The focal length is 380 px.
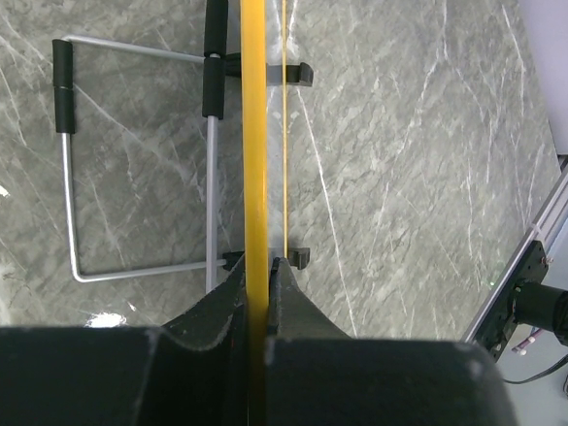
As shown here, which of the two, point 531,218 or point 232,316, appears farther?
point 531,218

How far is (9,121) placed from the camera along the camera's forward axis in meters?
0.216

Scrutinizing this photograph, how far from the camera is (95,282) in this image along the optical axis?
0.251m

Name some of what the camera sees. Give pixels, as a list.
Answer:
- wire stand (70, 190)

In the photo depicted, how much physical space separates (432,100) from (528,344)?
0.461m

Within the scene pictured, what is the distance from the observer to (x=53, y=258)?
235 millimetres

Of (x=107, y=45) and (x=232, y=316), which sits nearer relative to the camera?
(x=232, y=316)

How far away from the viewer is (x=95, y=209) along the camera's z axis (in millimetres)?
246

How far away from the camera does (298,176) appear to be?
335mm

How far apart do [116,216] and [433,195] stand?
34.6 cm

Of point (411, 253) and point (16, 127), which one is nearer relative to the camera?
point (16, 127)

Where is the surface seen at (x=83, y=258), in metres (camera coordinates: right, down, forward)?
(-0.130, 0.030, 0.245)

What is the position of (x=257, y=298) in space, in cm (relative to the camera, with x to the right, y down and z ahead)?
(-0.7, 2.3, 10.0)

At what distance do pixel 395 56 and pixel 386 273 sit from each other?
0.742ft

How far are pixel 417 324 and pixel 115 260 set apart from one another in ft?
1.157

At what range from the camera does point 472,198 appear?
1.612 feet

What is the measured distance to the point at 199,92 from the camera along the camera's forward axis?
0.913 ft

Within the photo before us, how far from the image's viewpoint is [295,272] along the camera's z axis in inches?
13.48
